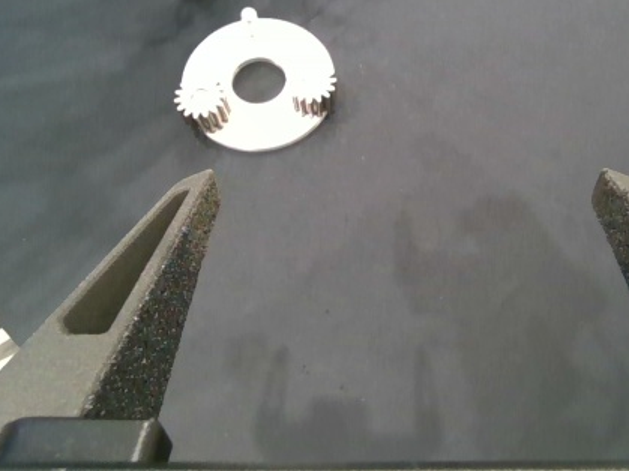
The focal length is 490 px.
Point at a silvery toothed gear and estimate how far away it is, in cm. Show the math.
Location: (252, 126)
Edge pixels: (189, 59), (329, 110)
Size in the image = √((329 - 189)² + (110 - 59)²) = 149 px
Physical size ≈ 13.9 cm
Depth = focal length × physical size / size in the image = 490 × 13.9 / 149 = 45.7 cm
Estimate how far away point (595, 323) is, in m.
0.38
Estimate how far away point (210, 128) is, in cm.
42.4
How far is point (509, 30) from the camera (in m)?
0.48
